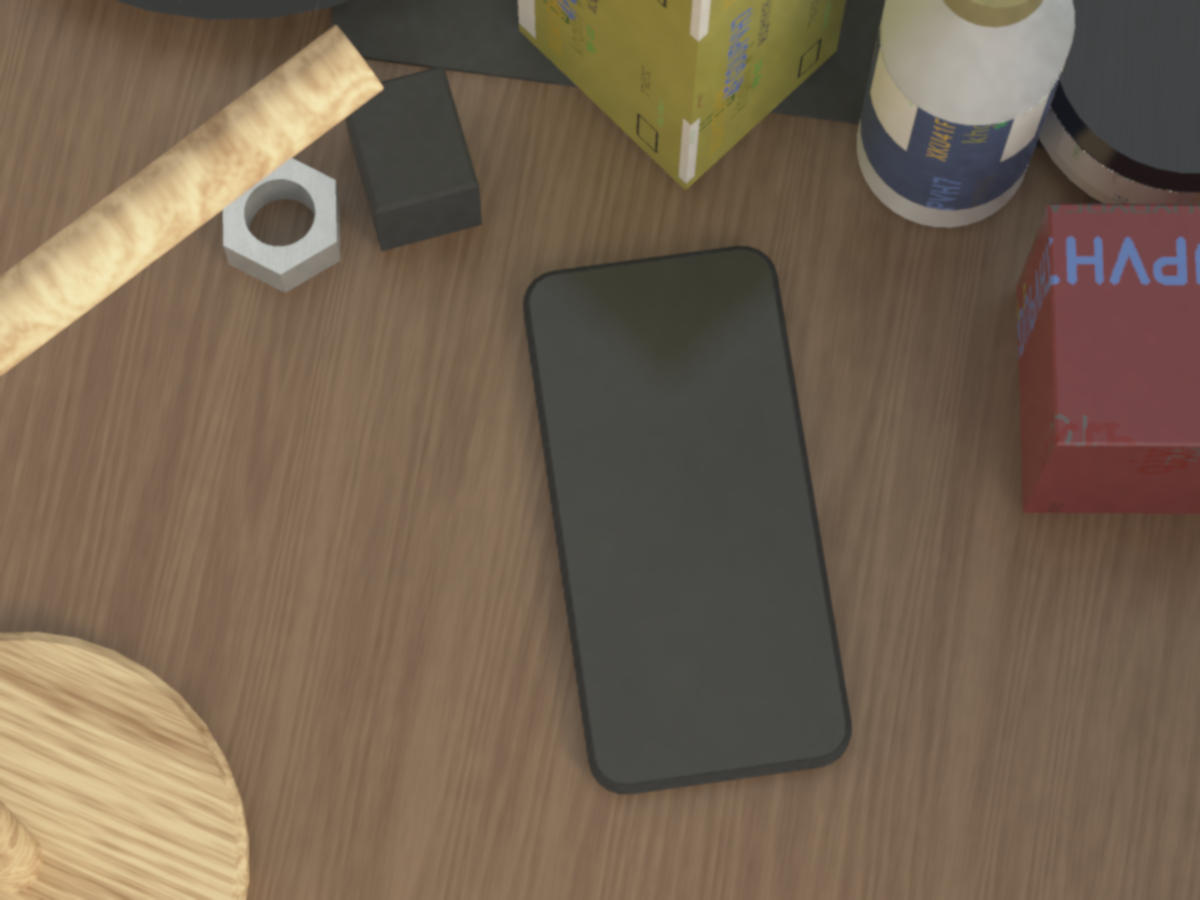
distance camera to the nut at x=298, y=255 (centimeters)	99.9
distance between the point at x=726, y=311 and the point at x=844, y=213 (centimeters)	4.8
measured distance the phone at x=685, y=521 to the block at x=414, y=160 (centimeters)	12.6
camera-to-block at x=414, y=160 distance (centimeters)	98.8
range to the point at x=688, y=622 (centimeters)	98.0
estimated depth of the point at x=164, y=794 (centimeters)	96.0
